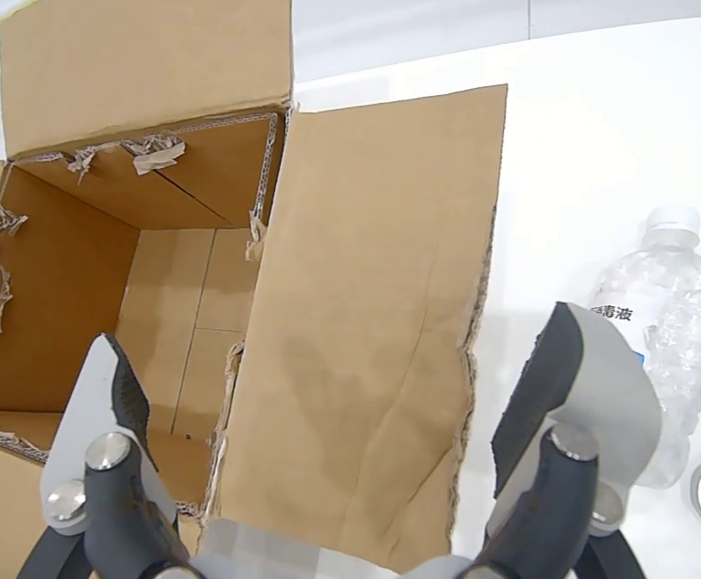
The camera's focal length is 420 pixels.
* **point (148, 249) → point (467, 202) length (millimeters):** 417
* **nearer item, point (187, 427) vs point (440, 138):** point (440, 138)
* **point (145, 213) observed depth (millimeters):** 452
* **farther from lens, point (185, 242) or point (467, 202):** point (185, 242)
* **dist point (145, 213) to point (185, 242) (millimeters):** 51
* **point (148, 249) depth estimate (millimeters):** 497
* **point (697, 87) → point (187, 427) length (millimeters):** 536
